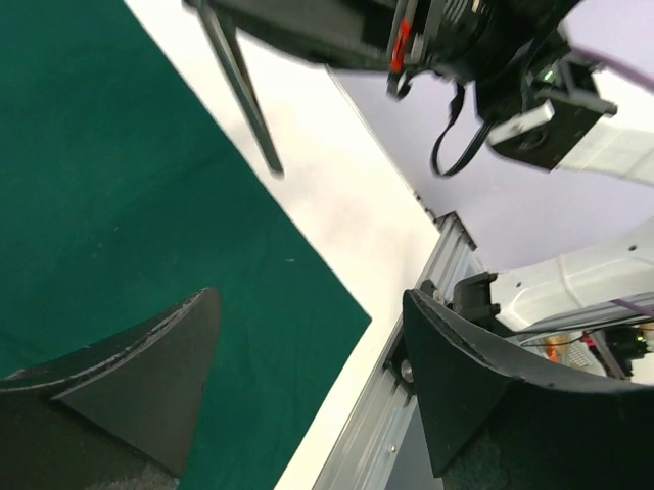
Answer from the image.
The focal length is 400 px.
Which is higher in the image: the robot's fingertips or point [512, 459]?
The robot's fingertips
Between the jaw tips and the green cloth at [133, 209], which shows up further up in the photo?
The green cloth at [133, 209]
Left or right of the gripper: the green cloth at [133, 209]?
Left
